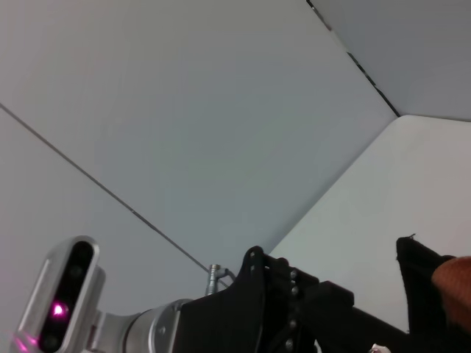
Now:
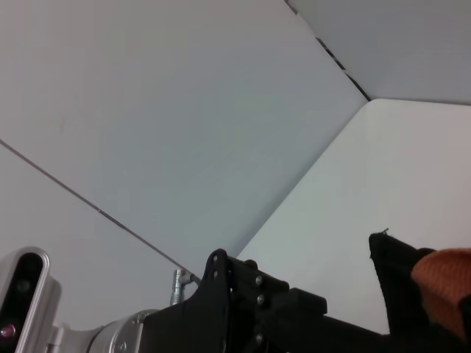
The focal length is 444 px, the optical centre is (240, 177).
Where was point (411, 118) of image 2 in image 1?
[440, 135]
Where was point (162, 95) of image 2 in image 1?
[197, 104]
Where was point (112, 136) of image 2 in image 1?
[148, 140]
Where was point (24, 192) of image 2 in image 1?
[65, 189]
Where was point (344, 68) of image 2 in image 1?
[375, 84]
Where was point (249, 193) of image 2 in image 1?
[275, 201]
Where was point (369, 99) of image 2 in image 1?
[398, 115]
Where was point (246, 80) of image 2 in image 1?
[278, 92]
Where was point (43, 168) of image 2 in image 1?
[84, 168]
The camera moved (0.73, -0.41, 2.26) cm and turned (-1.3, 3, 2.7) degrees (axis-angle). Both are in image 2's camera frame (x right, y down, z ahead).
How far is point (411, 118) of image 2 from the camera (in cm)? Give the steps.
In image 1: (440, 135)
Lens distortion: small
Corrected for the turn = (440, 135) rotated by (1.3, -3, -2.7) degrees = (411, 117)
Shift in y = 117 - 118 = -1 px, too small to triangulate
Depth by eye ≈ 62.5 cm
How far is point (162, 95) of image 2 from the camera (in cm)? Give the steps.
In image 1: (197, 104)
Lens distortion: small
Corrected for the turn = (197, 104) rotated by (1.3, -3, -2.7) degrees = (170, 96)
Shift in x = 170 - 162 = 8 px, too small to triangulate
Depth by eye ≈ 64.0 cm
